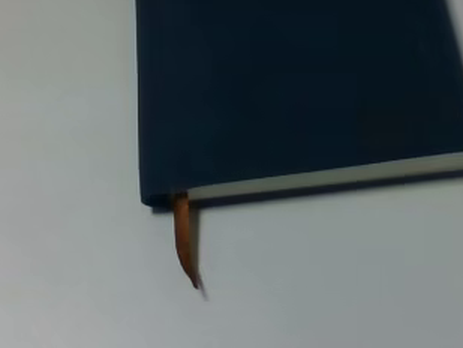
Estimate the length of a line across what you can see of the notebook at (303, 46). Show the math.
Real span ~ 15.8 cm
Edges: (137, 90), (448, 9)
Apparent span = sqrt((448 - 137)**2 + (90 - 9)**2) = 321 px
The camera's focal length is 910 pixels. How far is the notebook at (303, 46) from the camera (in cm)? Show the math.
Depth = focal length * real span / apparent span = 910 * 15.8 / 321 = 44.8 cm
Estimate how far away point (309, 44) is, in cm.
44.3
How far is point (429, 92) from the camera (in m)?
0.425
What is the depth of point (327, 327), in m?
0.382
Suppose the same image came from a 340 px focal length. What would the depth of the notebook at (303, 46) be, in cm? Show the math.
Depth = focal length * real span / apparent span = 340 * 15.8 / 321 = 16.7 cm
